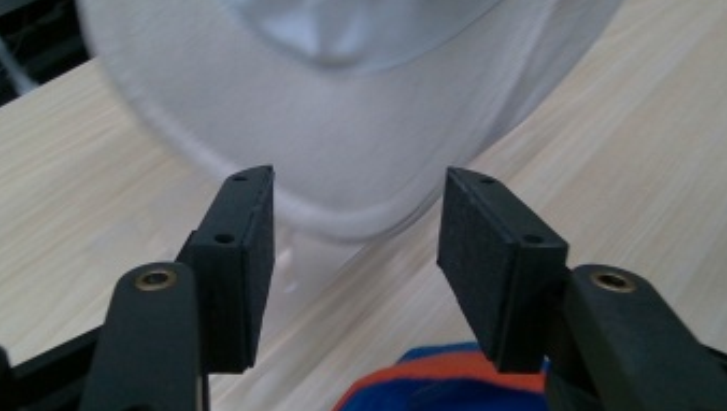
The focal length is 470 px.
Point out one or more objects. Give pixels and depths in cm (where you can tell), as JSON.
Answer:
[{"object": "light wooden table", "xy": [11, 216], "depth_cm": 31.3}, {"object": "white cloth bag", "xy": [347, 130]}]

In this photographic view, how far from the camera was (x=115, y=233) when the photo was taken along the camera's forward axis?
299 mm

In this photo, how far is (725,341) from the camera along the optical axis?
0.241 m

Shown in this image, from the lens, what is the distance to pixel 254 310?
8.4cm

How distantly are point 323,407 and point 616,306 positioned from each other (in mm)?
186

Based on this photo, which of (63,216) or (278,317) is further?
(63,216)

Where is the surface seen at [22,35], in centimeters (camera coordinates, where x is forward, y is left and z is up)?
(188.4, 146.0, 72.9)

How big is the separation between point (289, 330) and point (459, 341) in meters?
0.090

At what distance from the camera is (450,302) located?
0.260 m

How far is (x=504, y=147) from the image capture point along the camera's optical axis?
332mm

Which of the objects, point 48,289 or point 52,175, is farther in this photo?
point 52,175

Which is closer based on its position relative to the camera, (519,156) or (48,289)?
(48,289)

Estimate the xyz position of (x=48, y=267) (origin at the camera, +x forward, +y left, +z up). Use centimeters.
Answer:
(28.3, 20.2, -4.0)

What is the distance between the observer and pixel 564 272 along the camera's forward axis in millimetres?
82

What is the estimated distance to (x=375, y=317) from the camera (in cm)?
25.6

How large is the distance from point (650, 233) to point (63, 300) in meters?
0.350

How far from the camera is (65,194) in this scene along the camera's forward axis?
323mm

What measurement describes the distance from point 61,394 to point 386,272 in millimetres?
218
